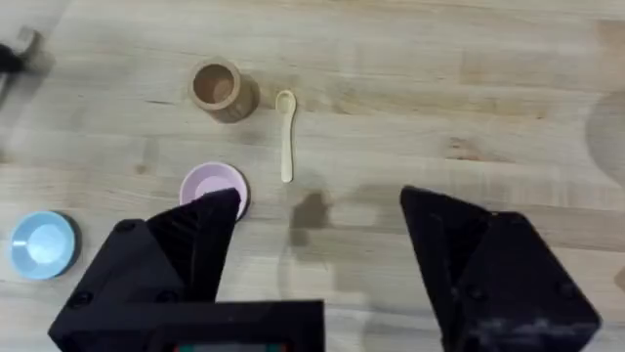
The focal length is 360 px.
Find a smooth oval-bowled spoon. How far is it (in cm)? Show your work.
Pixel: (285, 99)
Endpoints: (286, 90), (286, 182)
Span in the image = 182 - 90 = 92 px
Real span: about 11.1 cm
Distance from the camera = focal length * real span / span in the image = 360 * 11.1 / 92 = 43.4 cm
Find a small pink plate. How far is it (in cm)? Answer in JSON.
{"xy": [213, 176], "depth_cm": 42.2}
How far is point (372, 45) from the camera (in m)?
0.437
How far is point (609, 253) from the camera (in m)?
0.397
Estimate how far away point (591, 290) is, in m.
0.394
